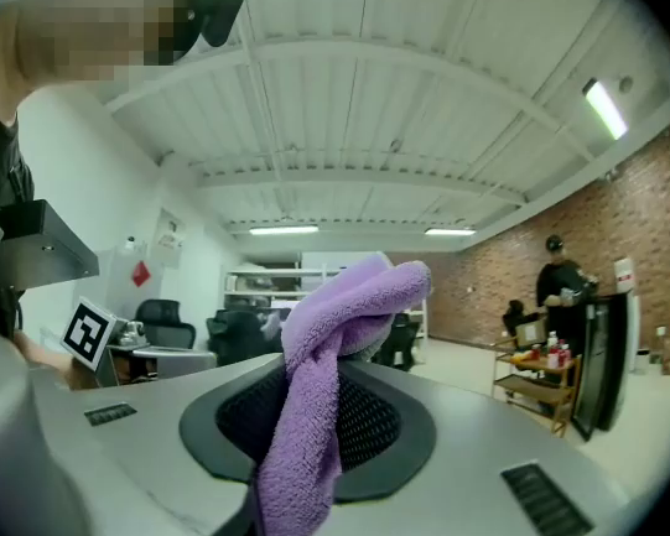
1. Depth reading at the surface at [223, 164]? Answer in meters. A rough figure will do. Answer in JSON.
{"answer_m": 2.4}
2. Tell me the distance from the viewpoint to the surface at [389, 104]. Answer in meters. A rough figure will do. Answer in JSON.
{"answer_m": 1.8}
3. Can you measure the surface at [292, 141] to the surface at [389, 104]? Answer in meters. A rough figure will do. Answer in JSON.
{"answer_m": 1.4}
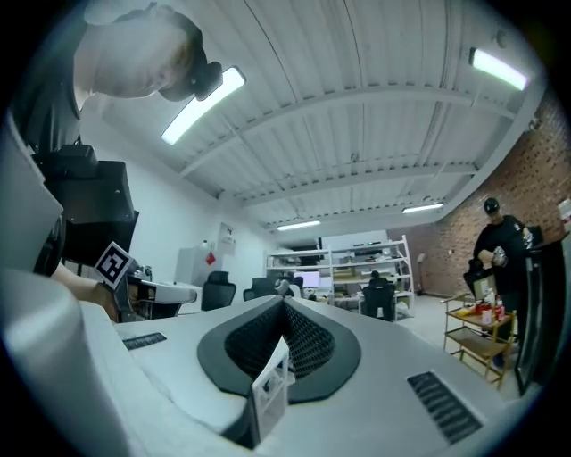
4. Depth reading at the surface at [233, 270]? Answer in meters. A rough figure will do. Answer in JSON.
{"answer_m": 3.3}
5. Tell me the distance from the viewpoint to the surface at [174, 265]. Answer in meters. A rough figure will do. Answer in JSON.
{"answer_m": 2.1}
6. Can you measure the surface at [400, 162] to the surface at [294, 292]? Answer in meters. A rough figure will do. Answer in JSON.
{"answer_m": 3.7}
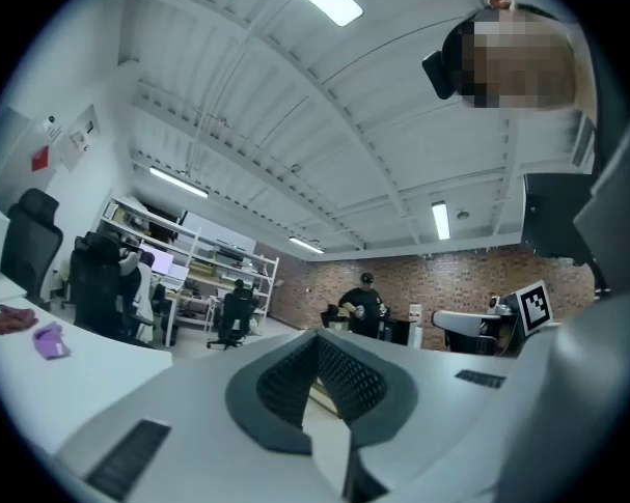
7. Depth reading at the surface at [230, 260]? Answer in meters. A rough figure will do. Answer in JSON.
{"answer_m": 4.8}
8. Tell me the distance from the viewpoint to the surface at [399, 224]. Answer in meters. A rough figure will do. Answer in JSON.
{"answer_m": 4.1}
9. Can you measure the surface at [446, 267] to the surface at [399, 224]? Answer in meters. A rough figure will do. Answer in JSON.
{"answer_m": 1.9}
